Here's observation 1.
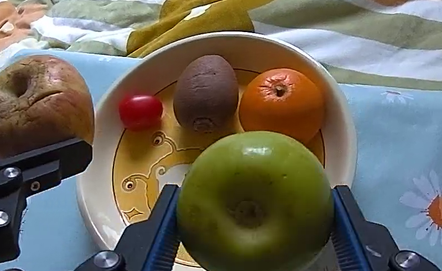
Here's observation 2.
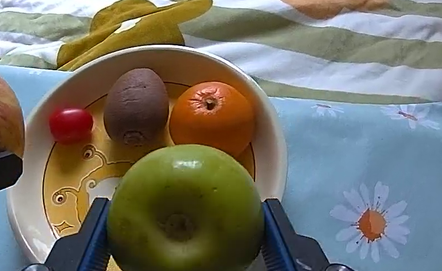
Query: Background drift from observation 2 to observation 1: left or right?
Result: Right.
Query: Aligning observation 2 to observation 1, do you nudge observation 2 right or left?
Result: Right.
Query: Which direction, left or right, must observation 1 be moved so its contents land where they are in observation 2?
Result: Left.
